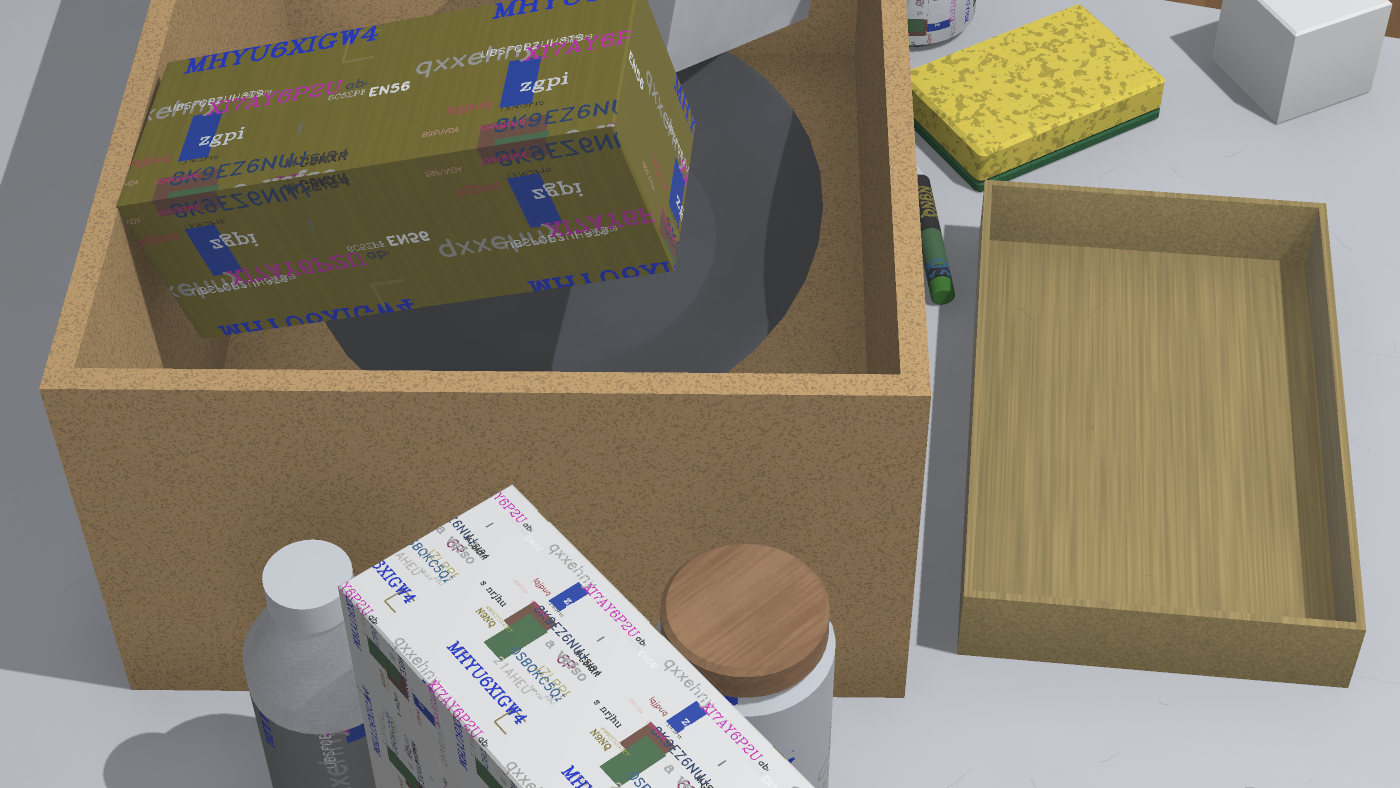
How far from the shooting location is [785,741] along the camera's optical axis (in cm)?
79.0

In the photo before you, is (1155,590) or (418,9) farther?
(418,9)

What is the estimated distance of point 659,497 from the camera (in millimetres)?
842

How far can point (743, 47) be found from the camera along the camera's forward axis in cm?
118.9

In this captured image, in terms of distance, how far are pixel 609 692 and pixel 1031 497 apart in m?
0.357

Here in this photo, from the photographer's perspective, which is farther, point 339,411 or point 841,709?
point 841,709

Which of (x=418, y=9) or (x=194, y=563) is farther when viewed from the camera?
(x=418, y=9)

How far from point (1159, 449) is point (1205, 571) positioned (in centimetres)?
6.7

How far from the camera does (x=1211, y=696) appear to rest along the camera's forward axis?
92.4cm

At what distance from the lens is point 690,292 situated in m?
0.989

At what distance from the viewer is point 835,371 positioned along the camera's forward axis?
3.416 feet

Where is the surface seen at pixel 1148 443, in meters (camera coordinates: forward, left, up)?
(1.010, -0.189, -0.021)

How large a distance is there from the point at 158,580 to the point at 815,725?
25.5 cm

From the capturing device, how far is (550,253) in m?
0.866

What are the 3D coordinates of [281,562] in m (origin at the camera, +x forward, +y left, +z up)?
(0.805, 0.141, -0.057)

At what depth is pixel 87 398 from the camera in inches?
31.92

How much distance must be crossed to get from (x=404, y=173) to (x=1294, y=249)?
17.38 inches
